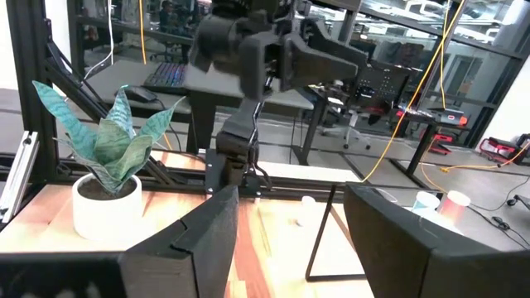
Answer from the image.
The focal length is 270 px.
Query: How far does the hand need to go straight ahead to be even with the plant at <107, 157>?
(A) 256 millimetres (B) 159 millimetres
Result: A
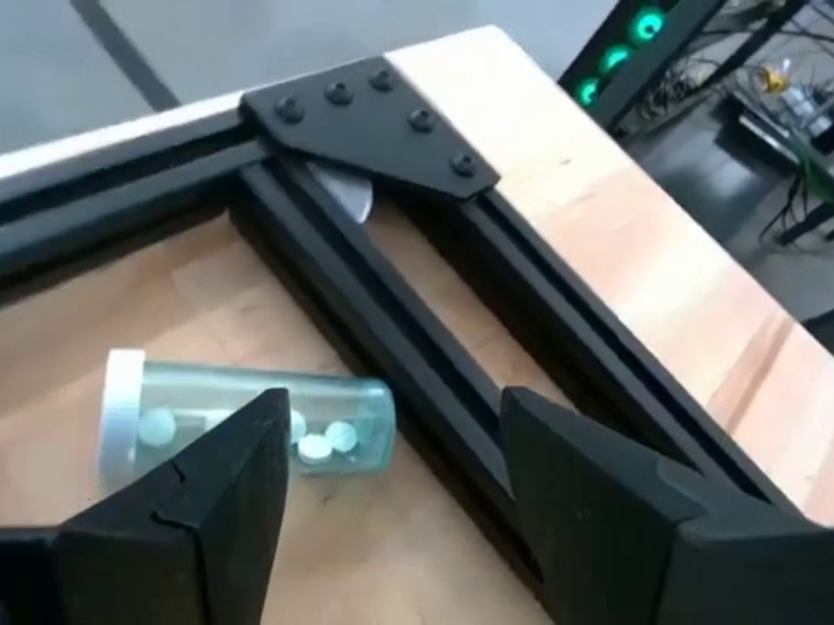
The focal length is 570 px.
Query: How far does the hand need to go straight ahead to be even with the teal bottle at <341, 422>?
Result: 17 millimetres
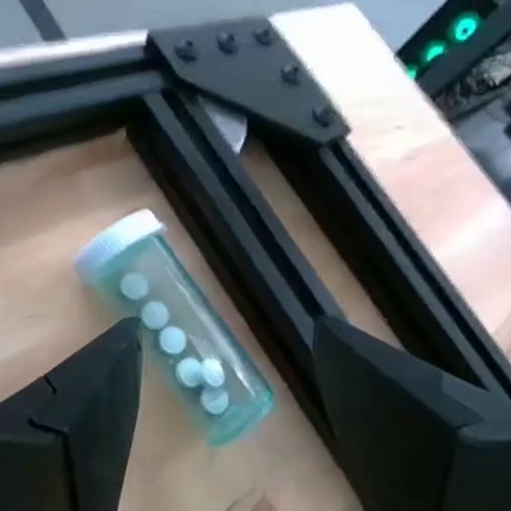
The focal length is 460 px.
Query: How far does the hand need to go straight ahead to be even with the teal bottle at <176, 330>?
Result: 16 millimetres
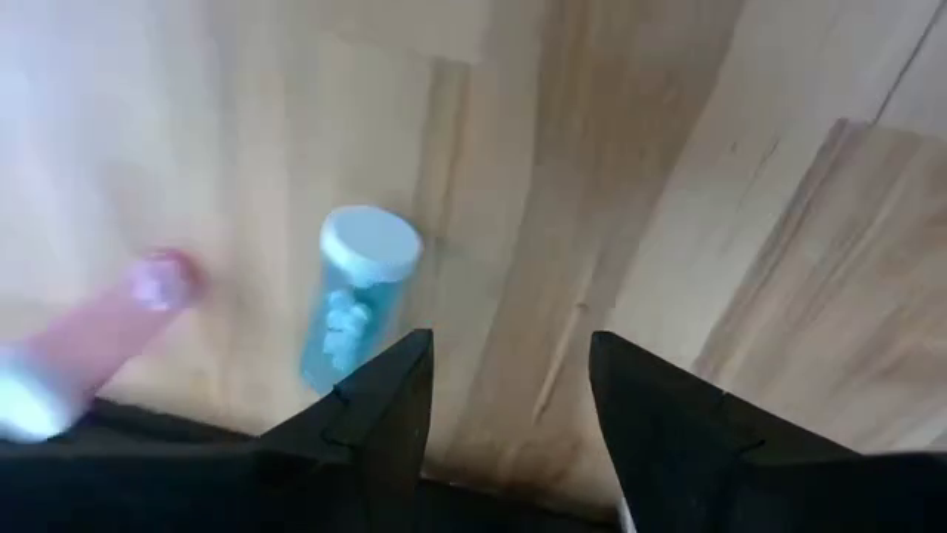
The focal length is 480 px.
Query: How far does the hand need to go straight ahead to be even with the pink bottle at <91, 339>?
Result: 22 millimetres
